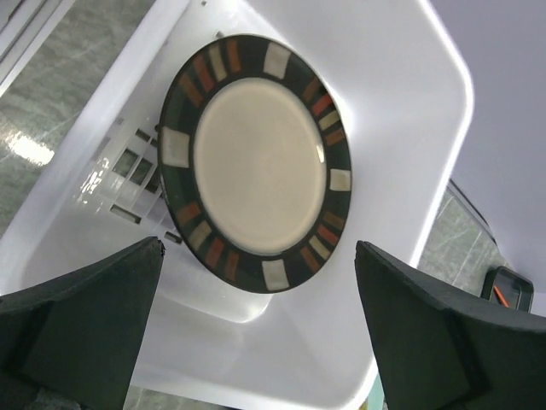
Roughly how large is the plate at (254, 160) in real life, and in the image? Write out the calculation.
True size: about 21.5 cm
Edges: (229, 37), (280, 290)
Size in the image = sqrt((280 - 229)^2 + (290 - 37)^2) = 258 px
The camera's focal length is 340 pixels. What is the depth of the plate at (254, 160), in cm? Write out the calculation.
Distance from the camera = focal length * true size / size in the image = 340 * 21.5 / 258 = 28.3 cm
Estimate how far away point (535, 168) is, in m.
0.51
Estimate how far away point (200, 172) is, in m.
0.26
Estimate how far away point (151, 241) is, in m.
0.14
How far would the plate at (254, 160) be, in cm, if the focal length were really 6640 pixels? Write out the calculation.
Distance from the camera = focal length * true size / size in the image = 6640 * 21.5 / 258 = 553.3 cm
